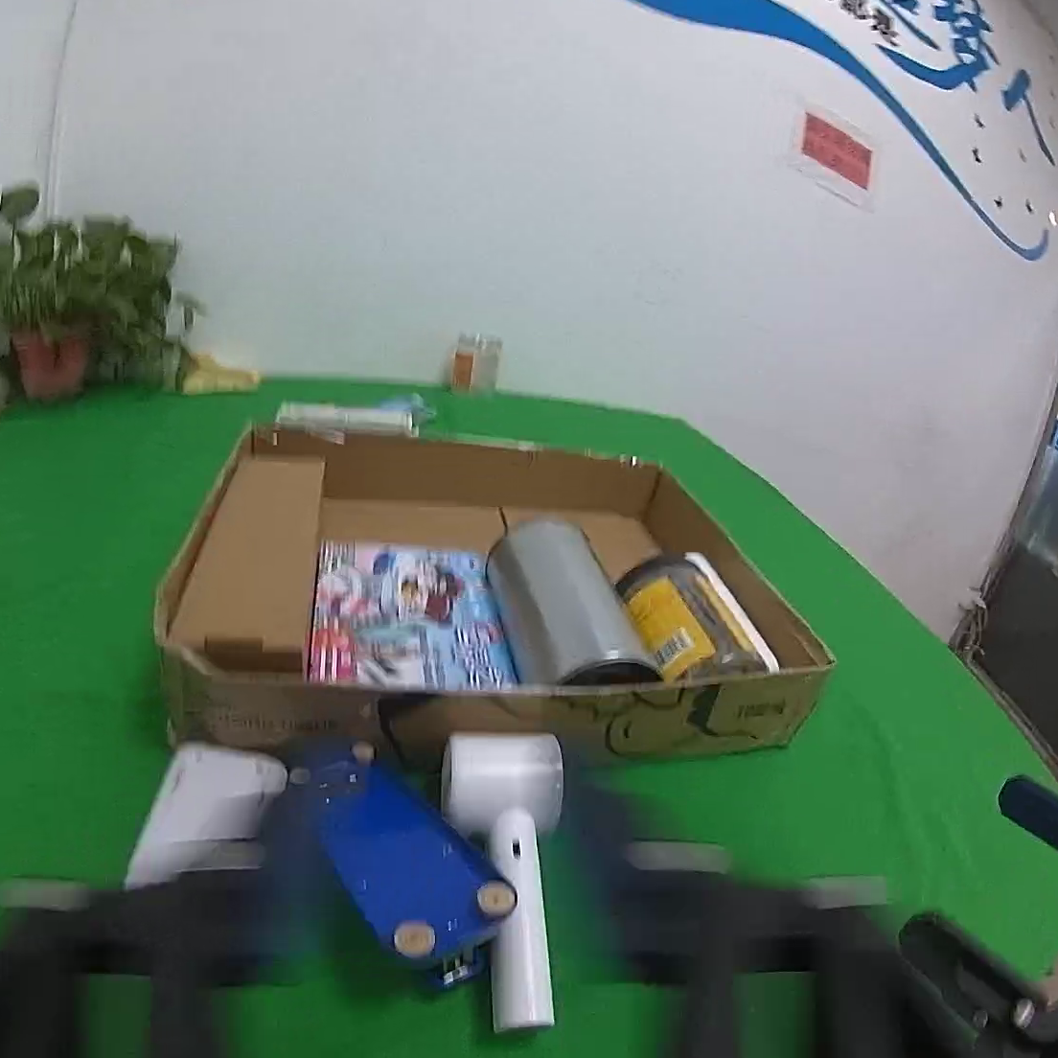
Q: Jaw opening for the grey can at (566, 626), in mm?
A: 76 millimetres.
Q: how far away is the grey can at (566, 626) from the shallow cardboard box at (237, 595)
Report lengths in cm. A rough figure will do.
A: 20 centimetres.
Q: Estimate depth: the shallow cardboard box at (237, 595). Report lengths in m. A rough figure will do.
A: 0.35 metres.
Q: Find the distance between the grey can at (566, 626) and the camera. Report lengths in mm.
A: 347 millimetres.
